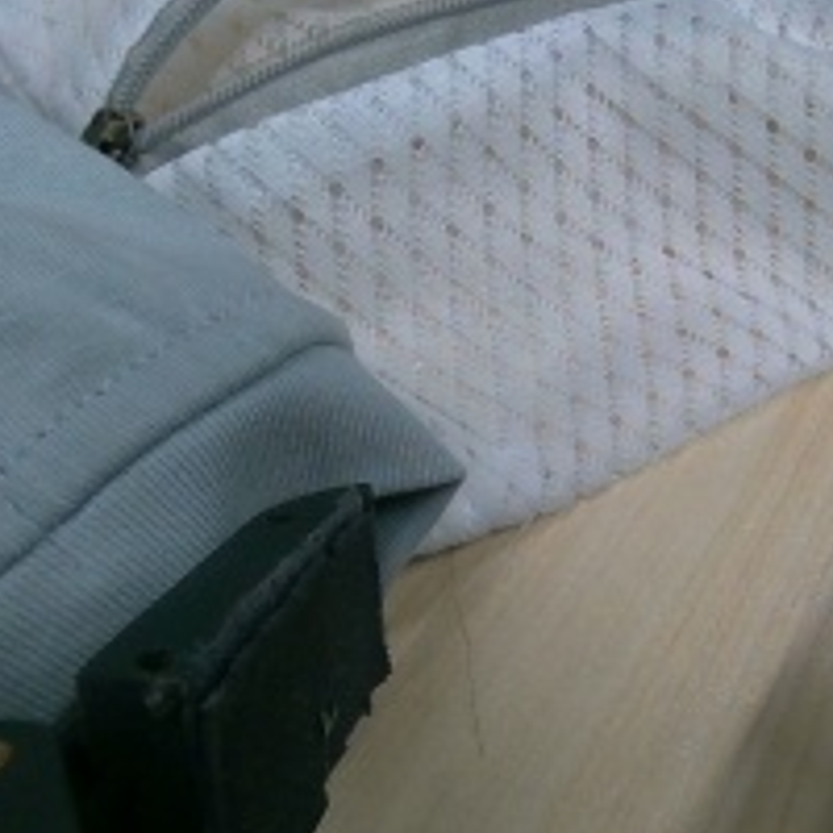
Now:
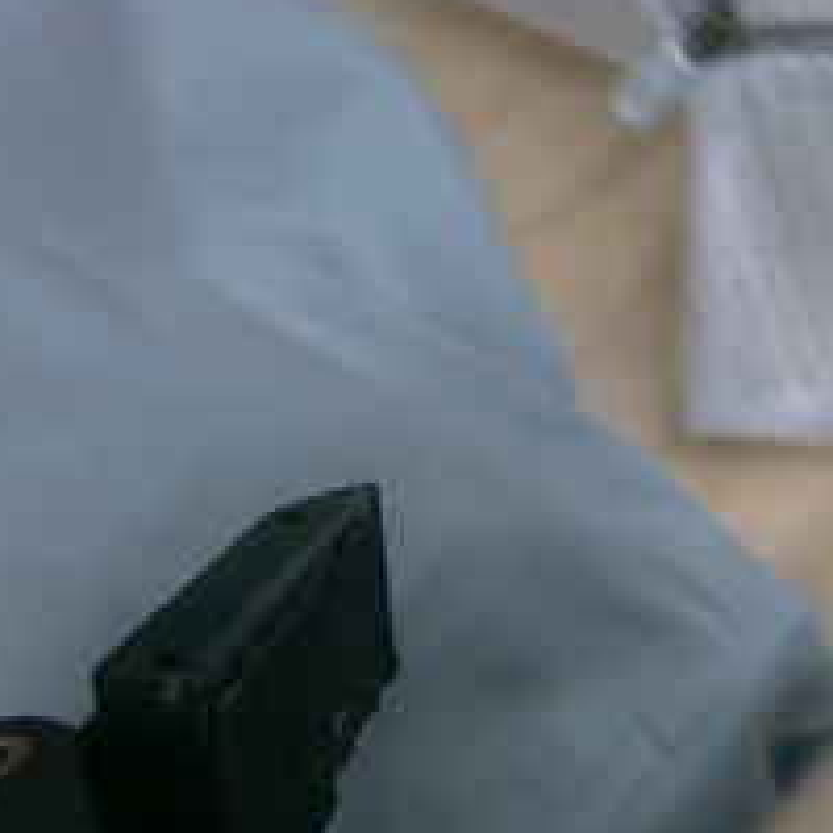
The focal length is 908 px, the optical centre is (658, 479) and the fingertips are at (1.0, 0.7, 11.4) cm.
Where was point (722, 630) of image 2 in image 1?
[156, 341]
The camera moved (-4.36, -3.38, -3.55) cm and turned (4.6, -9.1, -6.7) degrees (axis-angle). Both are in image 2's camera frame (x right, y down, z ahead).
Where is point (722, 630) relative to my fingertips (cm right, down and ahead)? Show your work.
In image 1: (156, 341)
Lens distortion: small
Without the rotation = (156, 341) rotated by (-4.6, 9.1, 6.7) degrees = (348, 377)
Shift in x = 348 - 722 = -374 px
Pixels from centre = 348 - 658 = -310 px
Depth = (focal length * move right - pixels from centre * move ahead) / shift = (908 * (-4.36) - (-310) * (-3.55)) / (-374) = (-3958.88 - 1100.5) / (-374) = -5059.38 / (-374) = 13.5 cm
Right of the camera = (x - centre x) * depth / focal length = (722 - 658) * 13.5 / 908 = 1.0 cm
Down from the camera = (y - centre y) * depth / focal length = (630 - 479) * 13.5 / 908 = 2.2 cm
Offset = (right, down, depth) - fingertips = (1.0, 2.2, 13.5) - (1.0, 0.7, 11.4) = (0.0, 1.5, 2.1) cm
Between the fingers? no
